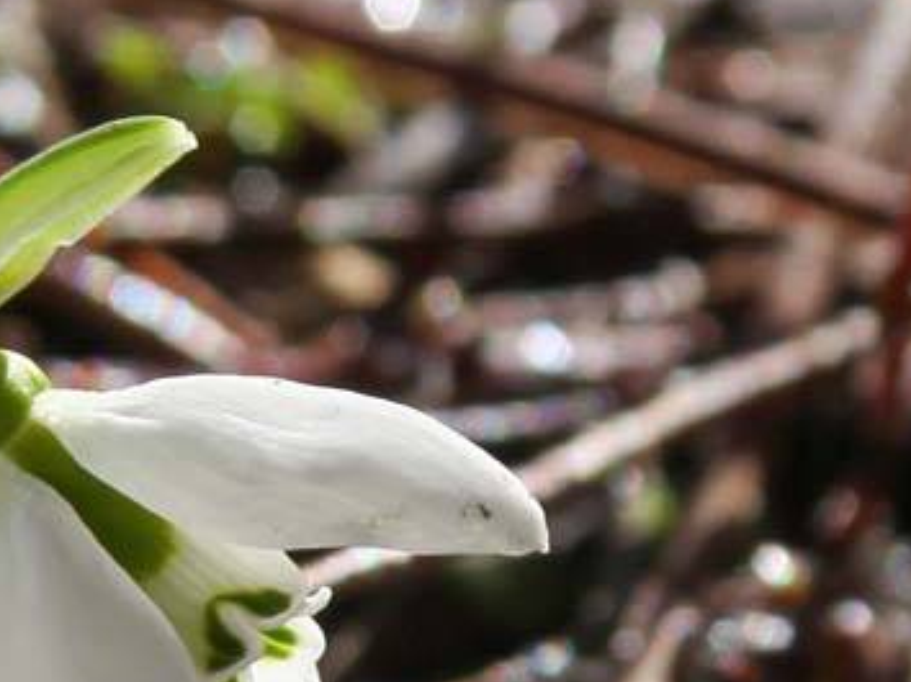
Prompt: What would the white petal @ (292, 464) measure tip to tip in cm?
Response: Approximately 2.1 centimeters.

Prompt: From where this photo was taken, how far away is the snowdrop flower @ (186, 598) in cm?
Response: It's roughly 20.6 centimeters from the lens.

